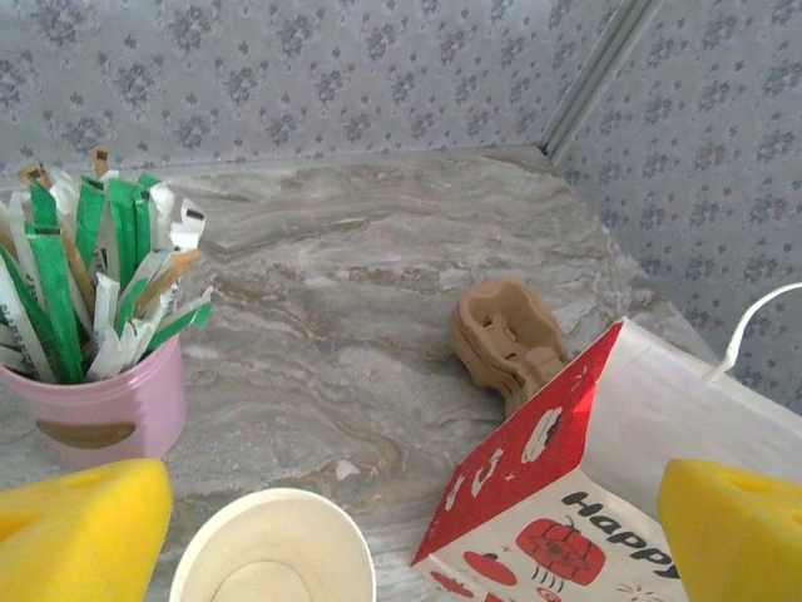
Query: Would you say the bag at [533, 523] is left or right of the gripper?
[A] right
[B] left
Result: A
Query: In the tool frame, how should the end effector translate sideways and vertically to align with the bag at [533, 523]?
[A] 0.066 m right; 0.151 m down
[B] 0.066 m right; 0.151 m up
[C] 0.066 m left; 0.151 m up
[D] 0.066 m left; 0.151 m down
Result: A
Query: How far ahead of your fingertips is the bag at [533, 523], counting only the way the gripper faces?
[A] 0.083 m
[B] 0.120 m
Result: B
